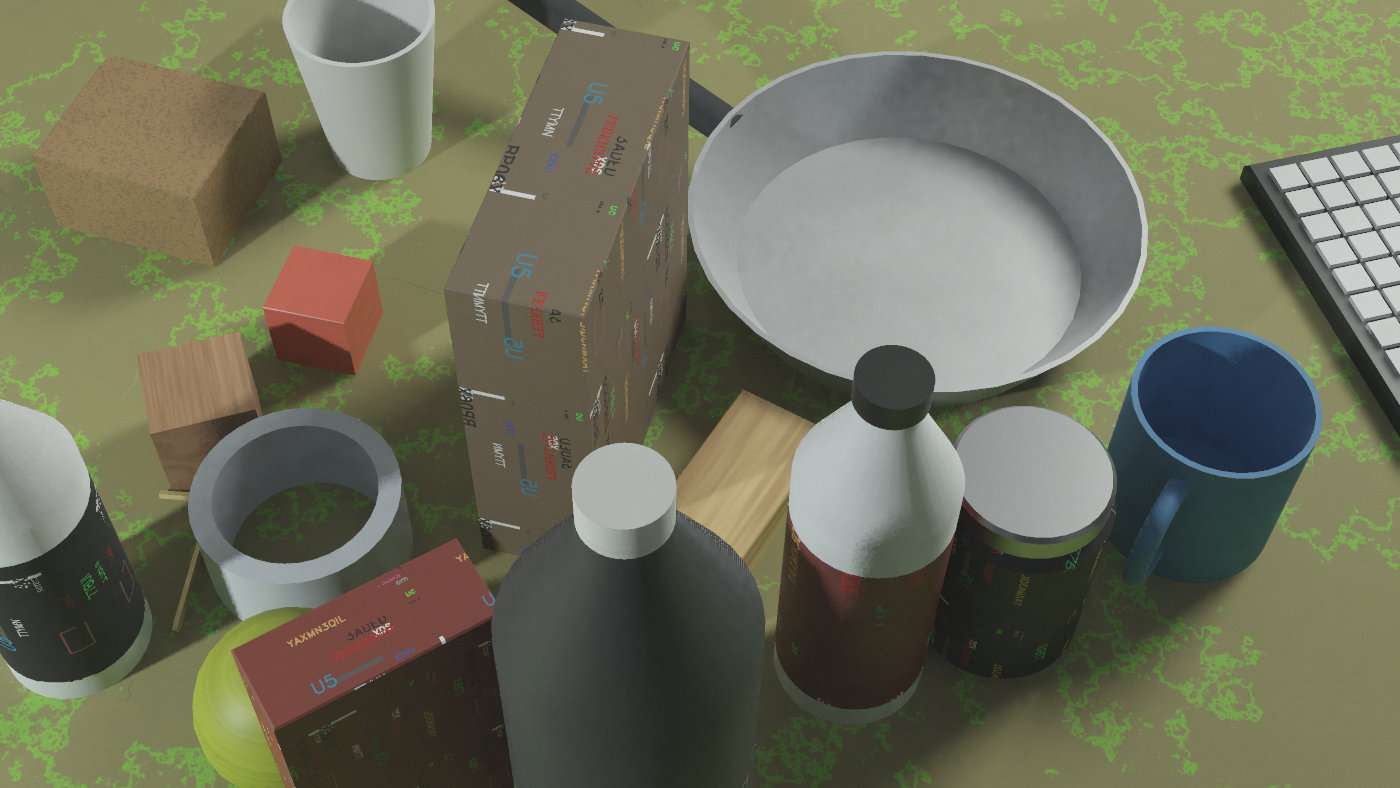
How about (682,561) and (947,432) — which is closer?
(682,561)

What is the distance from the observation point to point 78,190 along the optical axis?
0.956m

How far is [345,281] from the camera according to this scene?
2.995 ft

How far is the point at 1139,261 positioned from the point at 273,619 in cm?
46.5

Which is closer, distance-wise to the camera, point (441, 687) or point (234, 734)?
point (441, 687)

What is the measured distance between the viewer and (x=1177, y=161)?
3.383 ft

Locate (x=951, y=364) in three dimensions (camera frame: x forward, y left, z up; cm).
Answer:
(93.6, -13.0, 1.5)

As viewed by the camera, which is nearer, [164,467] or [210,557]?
[210,557]

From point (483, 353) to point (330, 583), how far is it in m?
0.144

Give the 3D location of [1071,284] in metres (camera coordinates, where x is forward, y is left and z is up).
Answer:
(0.970, -0.199, 0.059)

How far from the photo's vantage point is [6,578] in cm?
73.5

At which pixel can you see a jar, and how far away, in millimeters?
(1023, 541), 739 millimeters

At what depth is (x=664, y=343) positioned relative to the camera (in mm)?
906

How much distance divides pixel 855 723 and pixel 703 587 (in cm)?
29.1

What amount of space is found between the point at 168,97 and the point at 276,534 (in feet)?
0.857

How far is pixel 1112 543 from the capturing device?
2.873 ft

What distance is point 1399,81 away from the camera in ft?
3.521

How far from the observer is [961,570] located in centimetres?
77.2
